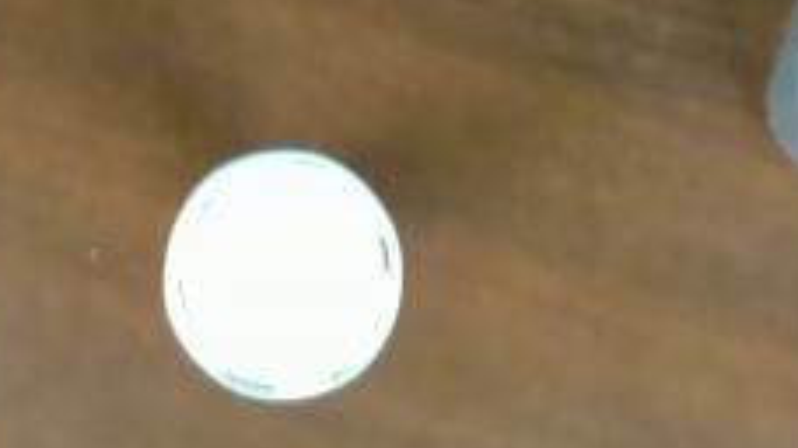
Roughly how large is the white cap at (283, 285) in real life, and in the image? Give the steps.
Real span ≈ 3.5 cm
Endpoints: (283, 152), (283, 400)
Apparent span = 400 - 152 = 248 px
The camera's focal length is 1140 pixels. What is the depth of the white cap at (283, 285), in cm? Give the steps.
Depth = focal length × real span / apparent span = 1140 × 3.5 / 248 = 16.1 cm
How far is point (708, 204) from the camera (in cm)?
30.3
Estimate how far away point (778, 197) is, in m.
0.304
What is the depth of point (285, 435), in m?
0.298
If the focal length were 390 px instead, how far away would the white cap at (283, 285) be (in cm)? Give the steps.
Depth = focal length × real span / apparent span = 390 × 3.5 / 248 = 5.5 cm
